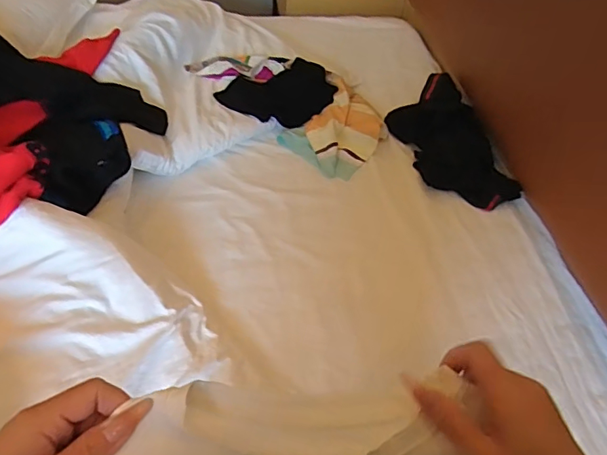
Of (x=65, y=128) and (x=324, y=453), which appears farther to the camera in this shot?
(x=65, y=128)

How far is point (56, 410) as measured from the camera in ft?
0.89

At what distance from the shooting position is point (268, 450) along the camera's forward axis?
0.967 ft

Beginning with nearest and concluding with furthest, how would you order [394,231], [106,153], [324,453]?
[324,453]
[106,153]
[394,231]

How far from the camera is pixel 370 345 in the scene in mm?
840

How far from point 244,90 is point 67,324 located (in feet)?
2.56

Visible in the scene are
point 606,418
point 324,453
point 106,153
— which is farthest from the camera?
point 106,153

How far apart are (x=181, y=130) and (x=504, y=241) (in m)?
0.79

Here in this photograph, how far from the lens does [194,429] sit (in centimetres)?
28.6

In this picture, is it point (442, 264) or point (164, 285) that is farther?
point (442, 264)

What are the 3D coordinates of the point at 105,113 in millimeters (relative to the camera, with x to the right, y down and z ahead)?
(-452, -260, 1097)

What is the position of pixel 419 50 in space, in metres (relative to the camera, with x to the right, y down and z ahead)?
(0.373, -0.568, 1.535)

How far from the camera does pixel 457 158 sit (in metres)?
1.17

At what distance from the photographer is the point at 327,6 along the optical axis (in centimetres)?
184.8

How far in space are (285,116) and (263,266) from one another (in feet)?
1.53

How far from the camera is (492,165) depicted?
1.15 m

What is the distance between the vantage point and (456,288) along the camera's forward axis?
3.091 ft

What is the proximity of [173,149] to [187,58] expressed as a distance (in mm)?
384

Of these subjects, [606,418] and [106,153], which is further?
[106,153]

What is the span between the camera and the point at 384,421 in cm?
31.4

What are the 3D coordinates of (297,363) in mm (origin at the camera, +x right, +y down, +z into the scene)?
(-11, 231, 815)

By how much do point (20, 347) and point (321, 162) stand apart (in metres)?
0.74

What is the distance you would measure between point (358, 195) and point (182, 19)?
30.60 inches
